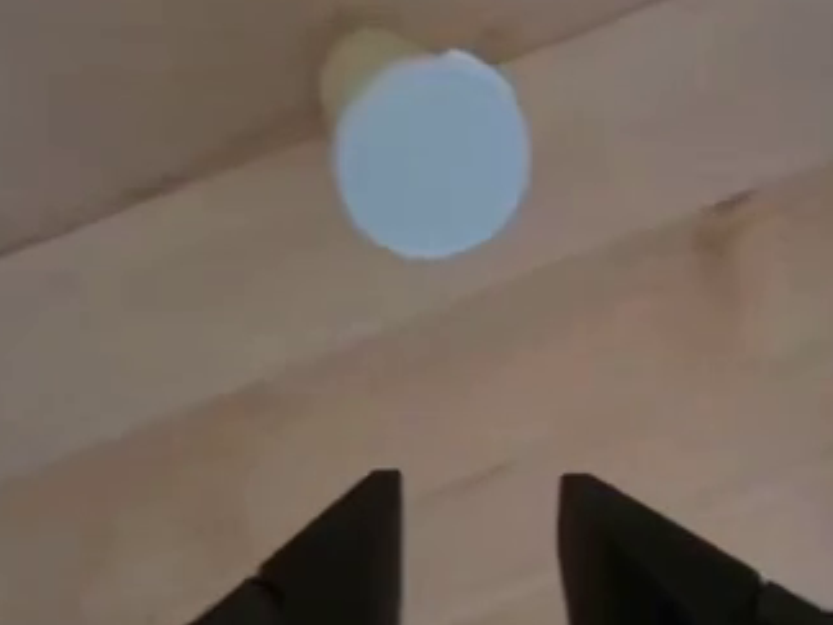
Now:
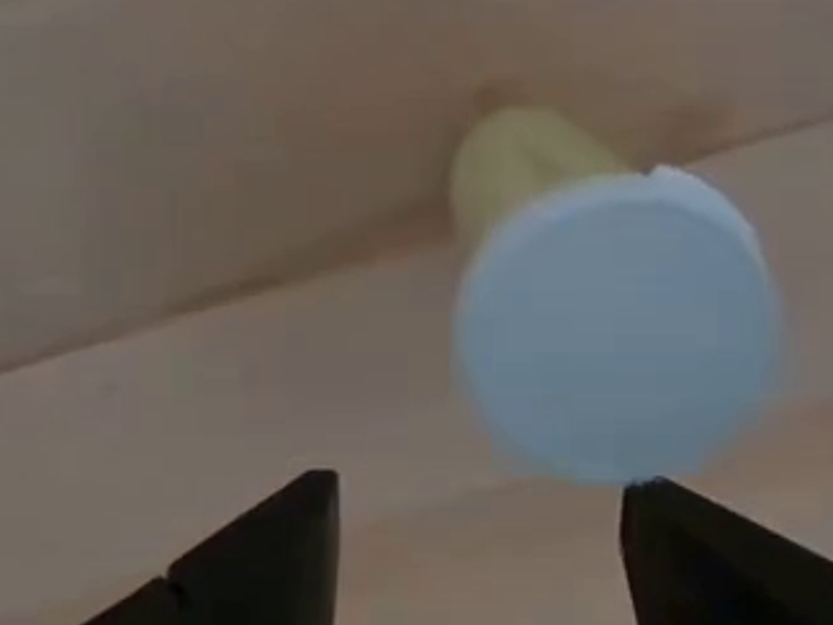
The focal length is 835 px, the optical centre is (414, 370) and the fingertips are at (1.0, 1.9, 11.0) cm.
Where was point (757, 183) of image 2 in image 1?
[547, 80]
